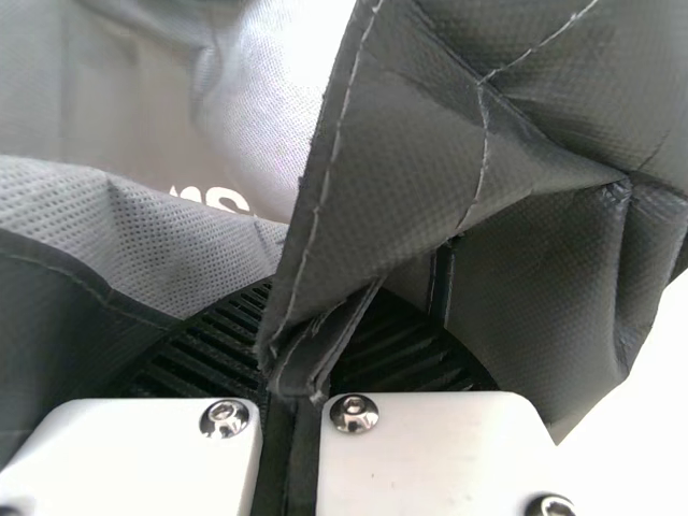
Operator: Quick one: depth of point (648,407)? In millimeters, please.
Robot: 311
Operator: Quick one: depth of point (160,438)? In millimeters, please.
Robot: 64
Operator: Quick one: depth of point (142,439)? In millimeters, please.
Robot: 64
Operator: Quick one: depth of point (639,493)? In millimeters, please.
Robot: 315
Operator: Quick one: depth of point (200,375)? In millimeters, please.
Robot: 82
